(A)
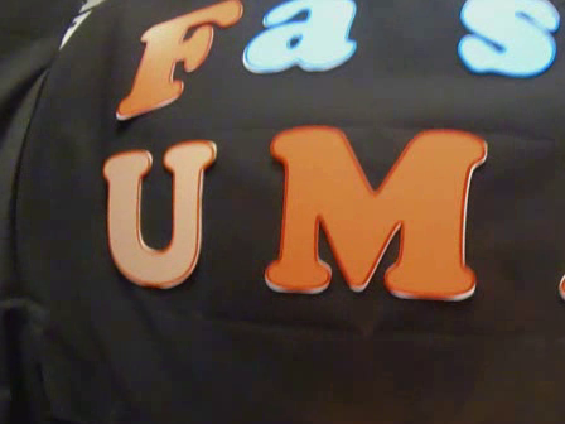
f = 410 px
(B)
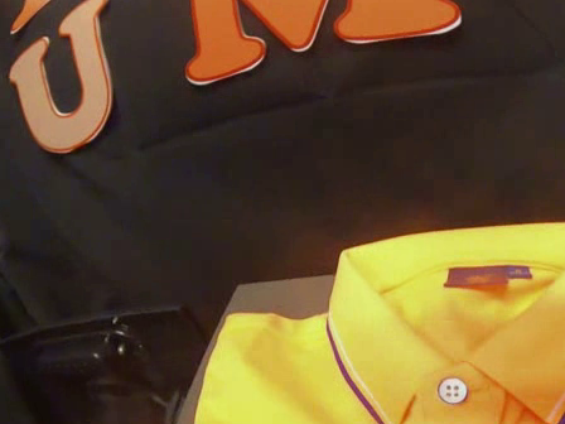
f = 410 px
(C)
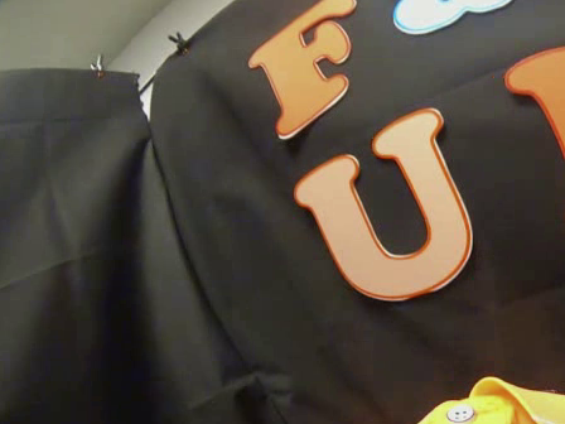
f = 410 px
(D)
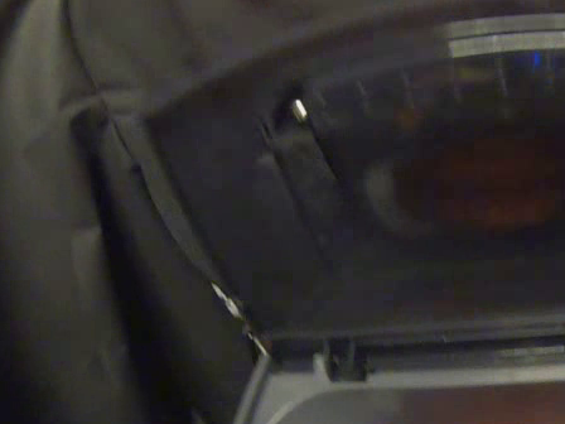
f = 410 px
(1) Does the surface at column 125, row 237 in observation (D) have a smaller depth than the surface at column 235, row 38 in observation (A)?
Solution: Yep
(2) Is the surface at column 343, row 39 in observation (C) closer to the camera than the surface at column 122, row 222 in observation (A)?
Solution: Yep
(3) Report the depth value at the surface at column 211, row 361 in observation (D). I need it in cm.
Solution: 83 centimeters
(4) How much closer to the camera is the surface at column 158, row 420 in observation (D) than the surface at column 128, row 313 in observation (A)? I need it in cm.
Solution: 25 centimeters
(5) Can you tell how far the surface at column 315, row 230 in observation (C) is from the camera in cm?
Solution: 81 centimeters
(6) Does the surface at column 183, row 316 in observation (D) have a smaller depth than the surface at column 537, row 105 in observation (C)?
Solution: Nope
